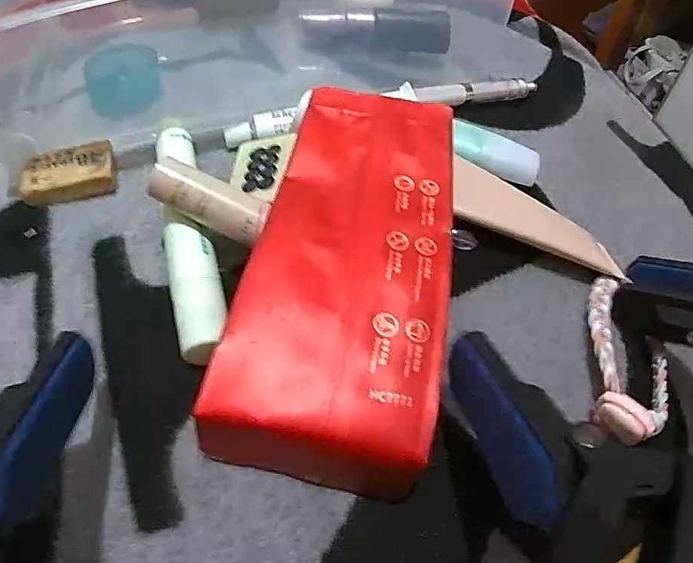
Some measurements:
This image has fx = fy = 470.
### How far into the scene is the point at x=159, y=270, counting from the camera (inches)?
5.9 in

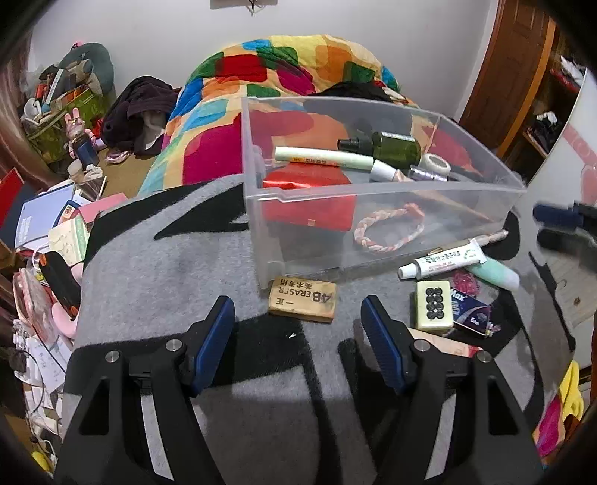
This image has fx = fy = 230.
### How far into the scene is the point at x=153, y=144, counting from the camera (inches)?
24.9 in

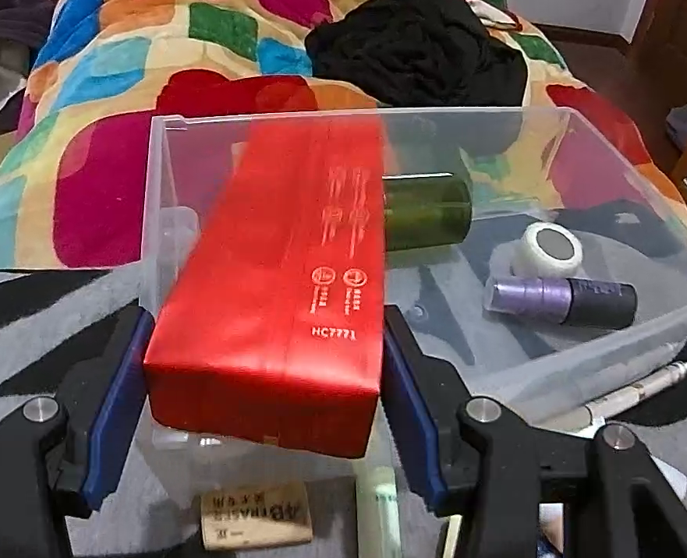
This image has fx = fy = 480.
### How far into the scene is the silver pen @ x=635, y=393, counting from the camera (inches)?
8.4 in

